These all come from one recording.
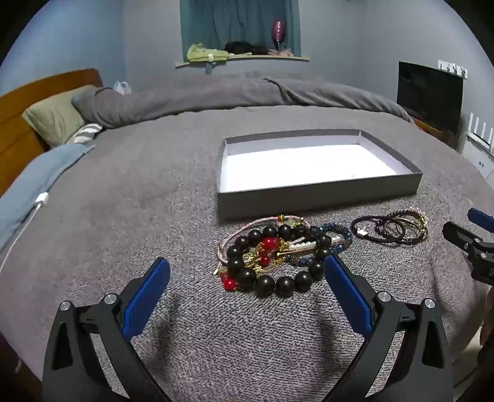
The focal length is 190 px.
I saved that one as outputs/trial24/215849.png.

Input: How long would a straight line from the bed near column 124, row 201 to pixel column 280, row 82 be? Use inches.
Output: About 31.0 inches apart.
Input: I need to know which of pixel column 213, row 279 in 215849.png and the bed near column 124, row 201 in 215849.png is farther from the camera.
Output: The bed near column 124, row 201 in 215849.png is farther.
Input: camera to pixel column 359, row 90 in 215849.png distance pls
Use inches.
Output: About 28.0 inches from the camera.
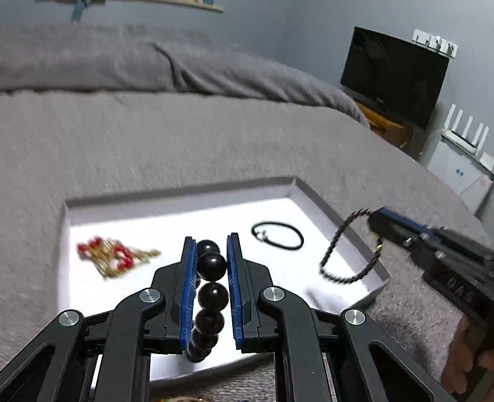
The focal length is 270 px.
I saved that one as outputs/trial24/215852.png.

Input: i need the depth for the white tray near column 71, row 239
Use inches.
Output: Roughly 8.9 inches.
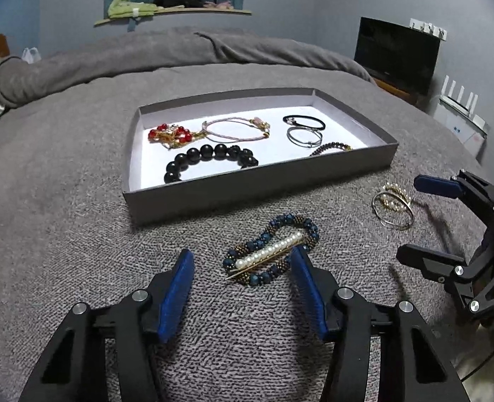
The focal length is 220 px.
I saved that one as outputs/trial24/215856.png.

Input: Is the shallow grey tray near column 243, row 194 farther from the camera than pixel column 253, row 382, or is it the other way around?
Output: The shallow grey tray near column 243, row 194 lies farther out.
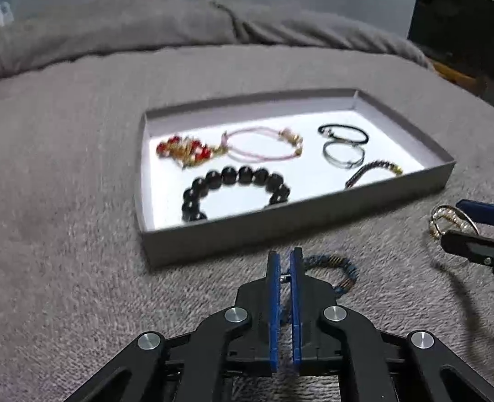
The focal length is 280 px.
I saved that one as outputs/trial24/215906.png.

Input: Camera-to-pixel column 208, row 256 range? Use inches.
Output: The camera is 7.4 inches from pixel column 208, row 256.
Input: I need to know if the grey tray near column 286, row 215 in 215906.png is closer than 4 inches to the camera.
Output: No.
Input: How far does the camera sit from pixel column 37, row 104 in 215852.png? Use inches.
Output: Roughly 16.7 inches from the viewpoint.
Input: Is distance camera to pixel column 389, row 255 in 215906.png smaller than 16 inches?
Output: Yes.
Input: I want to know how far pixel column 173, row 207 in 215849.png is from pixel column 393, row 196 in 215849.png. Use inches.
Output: It's about 11.8 inches.
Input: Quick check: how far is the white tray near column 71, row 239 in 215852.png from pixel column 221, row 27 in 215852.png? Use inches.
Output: 94.1 inches or so.
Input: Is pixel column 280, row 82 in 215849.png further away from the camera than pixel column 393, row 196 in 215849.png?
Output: Yes.
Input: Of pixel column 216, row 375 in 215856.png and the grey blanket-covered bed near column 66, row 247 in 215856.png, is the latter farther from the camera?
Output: Yes.
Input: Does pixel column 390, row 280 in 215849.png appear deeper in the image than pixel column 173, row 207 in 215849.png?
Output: No.
